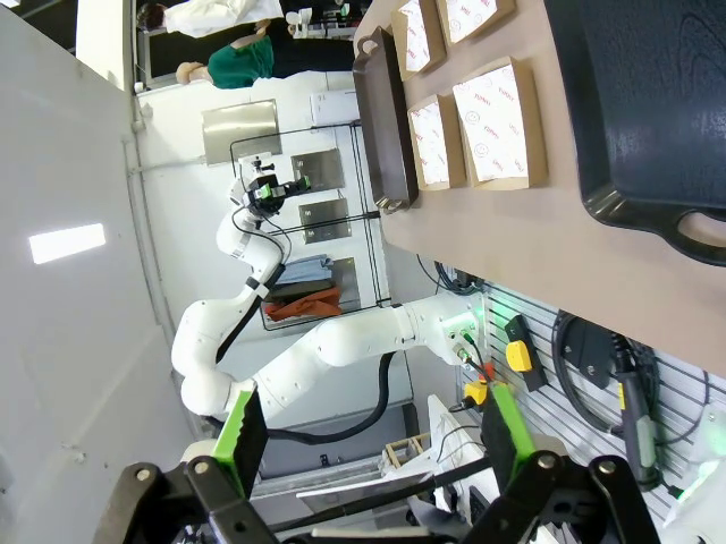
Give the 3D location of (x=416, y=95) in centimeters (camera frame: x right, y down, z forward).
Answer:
(9.6, -34.0, 69.6)

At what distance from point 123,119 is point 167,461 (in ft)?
11.515

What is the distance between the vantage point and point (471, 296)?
0.955m

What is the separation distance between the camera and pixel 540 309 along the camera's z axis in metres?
0.710

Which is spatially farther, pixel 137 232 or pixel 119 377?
pixel 137 232

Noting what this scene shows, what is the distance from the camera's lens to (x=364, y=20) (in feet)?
2.879

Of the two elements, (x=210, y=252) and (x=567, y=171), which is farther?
(x=210, y=252)

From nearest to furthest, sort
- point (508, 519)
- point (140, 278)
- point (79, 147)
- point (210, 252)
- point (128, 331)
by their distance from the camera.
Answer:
point (508, 519) < point (79, 147) < point (128, 331) < point (140, 278) < point (210, 252)

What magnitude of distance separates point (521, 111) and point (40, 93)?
10.659 ft

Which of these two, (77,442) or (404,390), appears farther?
(404,390)

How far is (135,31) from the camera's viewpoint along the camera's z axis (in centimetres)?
353.3

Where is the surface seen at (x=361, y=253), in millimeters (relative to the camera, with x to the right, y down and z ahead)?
(-36, -306, 4475)

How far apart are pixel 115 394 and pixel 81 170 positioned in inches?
72.19

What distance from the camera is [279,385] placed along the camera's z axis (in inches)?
35.99

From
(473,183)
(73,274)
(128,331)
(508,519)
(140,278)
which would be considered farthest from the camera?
(140,278)

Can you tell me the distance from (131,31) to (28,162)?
99.97 inches

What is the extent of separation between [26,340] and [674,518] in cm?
276.8

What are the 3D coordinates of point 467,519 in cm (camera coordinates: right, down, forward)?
(30.4, 70.3, 104.6)

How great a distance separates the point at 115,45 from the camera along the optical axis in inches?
127.81

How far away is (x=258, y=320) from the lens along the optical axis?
426.3 cm

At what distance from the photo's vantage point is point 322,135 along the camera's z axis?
4231 mm

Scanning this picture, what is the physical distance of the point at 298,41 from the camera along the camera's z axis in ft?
8.397

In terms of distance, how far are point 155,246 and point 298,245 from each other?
62.42 inches
